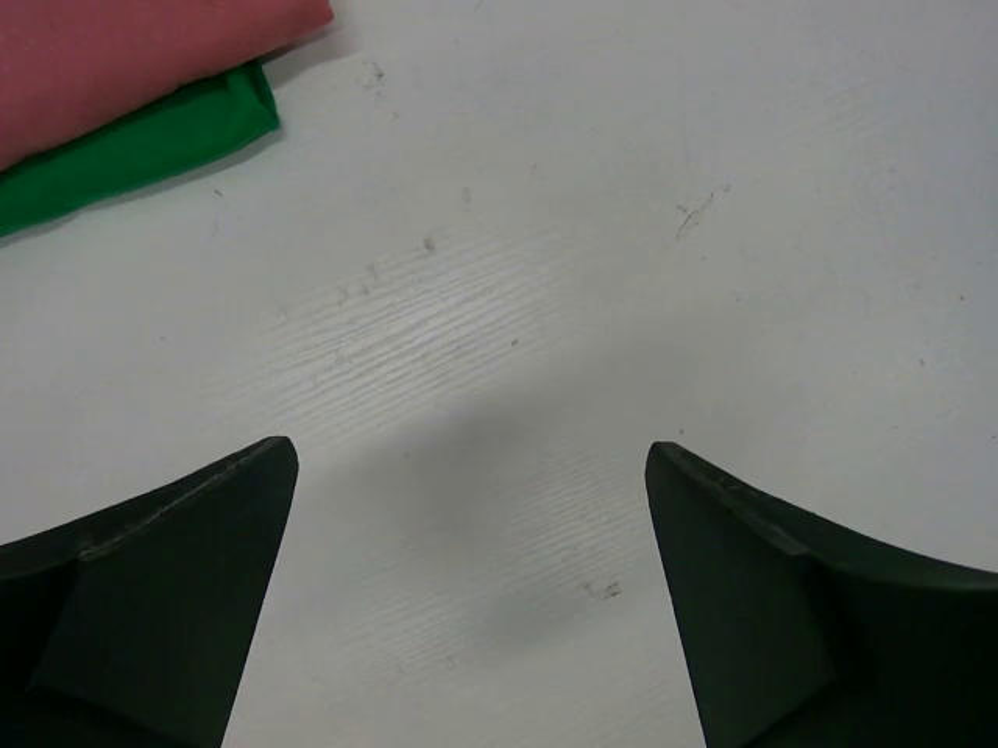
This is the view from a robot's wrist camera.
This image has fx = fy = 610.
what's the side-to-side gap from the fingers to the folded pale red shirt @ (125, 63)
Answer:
14.2 centimeters to the left, approximately.
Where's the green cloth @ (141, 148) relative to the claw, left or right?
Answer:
For the green cloth @ (141, 148), it's left.
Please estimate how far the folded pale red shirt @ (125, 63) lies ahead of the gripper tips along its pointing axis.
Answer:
16.9 centimeters or so.
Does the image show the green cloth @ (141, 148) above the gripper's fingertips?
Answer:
Yes.
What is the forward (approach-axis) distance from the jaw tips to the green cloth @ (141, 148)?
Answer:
About 16.5 centimeters along the axis.
